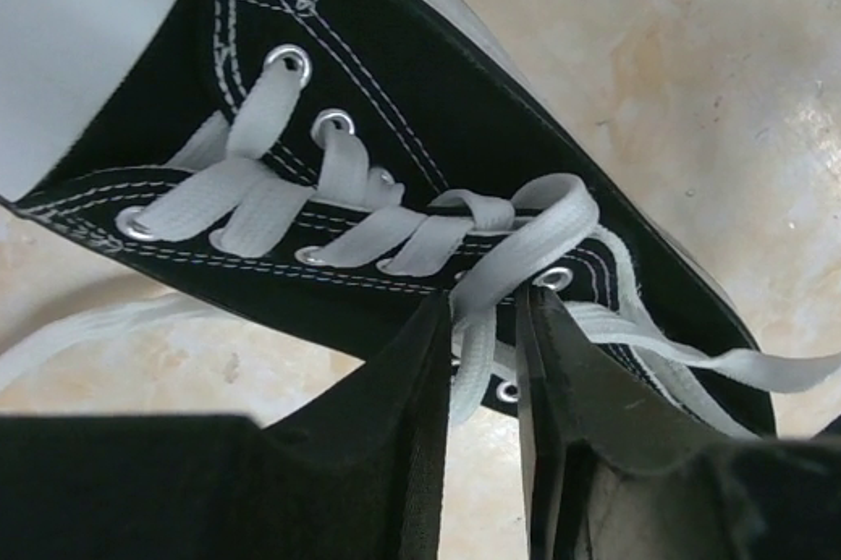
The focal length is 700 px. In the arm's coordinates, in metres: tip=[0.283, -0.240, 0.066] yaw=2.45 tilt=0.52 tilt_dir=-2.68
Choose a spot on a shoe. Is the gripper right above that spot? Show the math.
Shoe: at (135, 26)
Spot straight below the gripper: (491, 304)
Offset right in the picture ≈ -0.062 m
Offset up in the picture ≈ 0.058 m
Picture right, in the arm's axes = (cos(yaw), sin(yaw)) = (cos(2.45), sin(2.45)) = (-0.770, 0.638)
Picture up, in the arm's axes = (-sin(yaw), cos(yaw)) = (-0.638, -0.770)
Move = offset right · picture right + offset up · picture up = -0.062 · (-0.770, 0.638) + 0.058 · (-0.638, -0.770) = (0.011, -0.084) m
Target = tip + move = (0.283, -0.240) + (0.011, -0.084) = (0.294, -0.324) m
Distance to move = √(0.011² + (-0.084)²) = 0.085 m
Lined up (within 0.02 m)? 0.085 ≥ 0.02, so no
